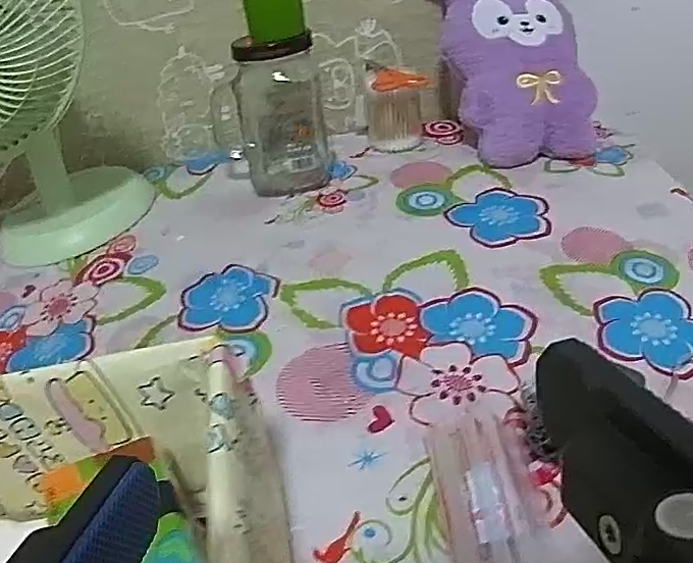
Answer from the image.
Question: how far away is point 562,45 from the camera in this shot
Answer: Depth: 544 millimetres.

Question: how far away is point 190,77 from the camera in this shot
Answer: Depth: 636 millimetres.

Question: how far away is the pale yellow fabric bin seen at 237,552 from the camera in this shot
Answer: Depth: 164 millimetres.

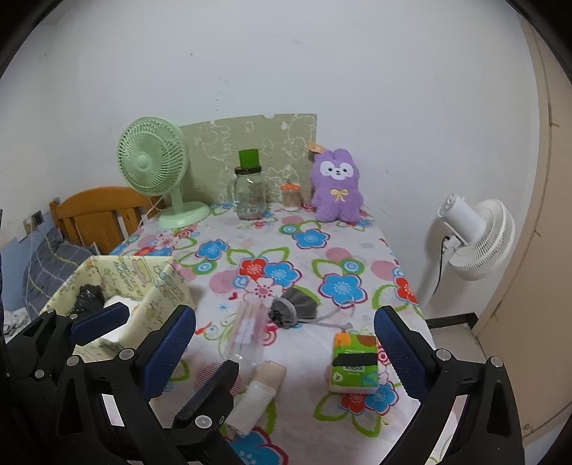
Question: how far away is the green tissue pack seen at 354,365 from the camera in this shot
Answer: Depth: 204 millimetres.

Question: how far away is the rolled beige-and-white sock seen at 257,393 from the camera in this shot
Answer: Depth: 185 millimetres.

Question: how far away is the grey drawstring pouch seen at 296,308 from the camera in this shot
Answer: Depth: 274 millimetres.

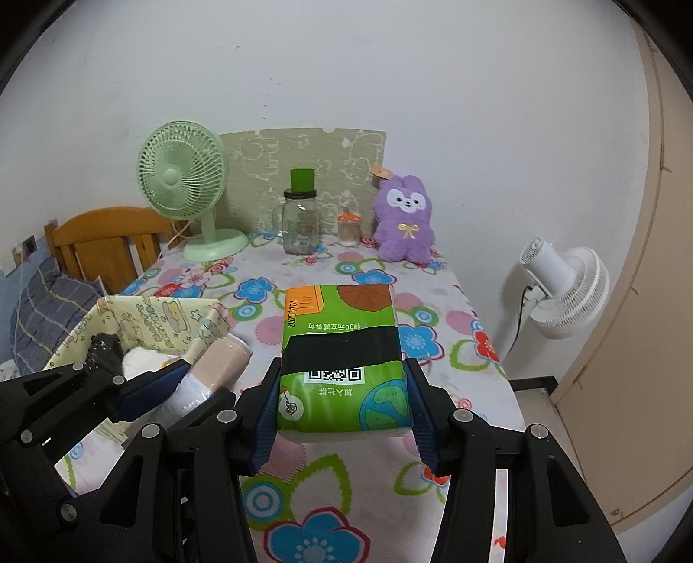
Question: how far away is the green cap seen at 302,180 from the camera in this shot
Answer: Depth: 503 millimetres.

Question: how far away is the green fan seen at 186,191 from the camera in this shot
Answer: Depth: 424 millimetres.

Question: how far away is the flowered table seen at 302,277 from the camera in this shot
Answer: Depth: 498 millimetres.

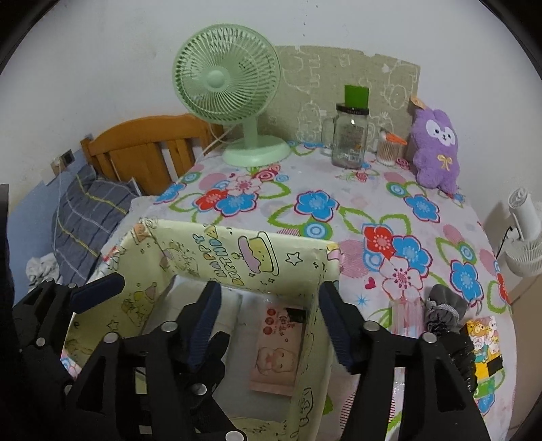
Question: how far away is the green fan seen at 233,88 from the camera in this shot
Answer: Depth: 299 millimetres.

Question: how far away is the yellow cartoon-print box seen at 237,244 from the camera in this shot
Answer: Depth: 173 millimetres.

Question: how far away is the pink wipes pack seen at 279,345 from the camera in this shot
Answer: Depth: 172 millimetres.

